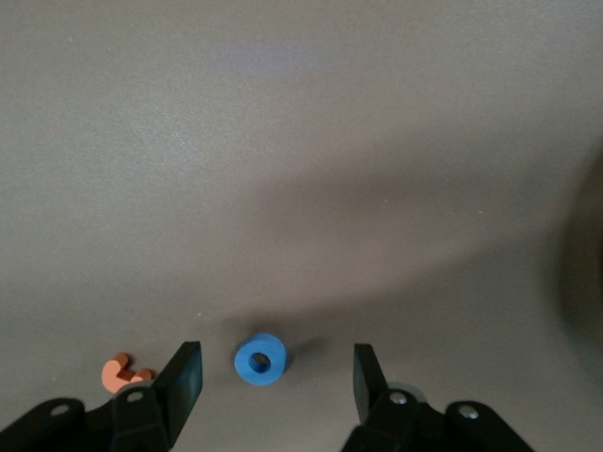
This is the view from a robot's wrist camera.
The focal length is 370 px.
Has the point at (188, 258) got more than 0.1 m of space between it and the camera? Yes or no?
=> Yes
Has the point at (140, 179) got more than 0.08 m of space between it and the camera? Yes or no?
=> Yes
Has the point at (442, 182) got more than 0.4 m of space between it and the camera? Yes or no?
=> No
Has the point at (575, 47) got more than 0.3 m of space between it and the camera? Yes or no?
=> No
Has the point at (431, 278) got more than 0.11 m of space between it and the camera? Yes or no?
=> Yes
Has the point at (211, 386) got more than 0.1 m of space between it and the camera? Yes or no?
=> Yes
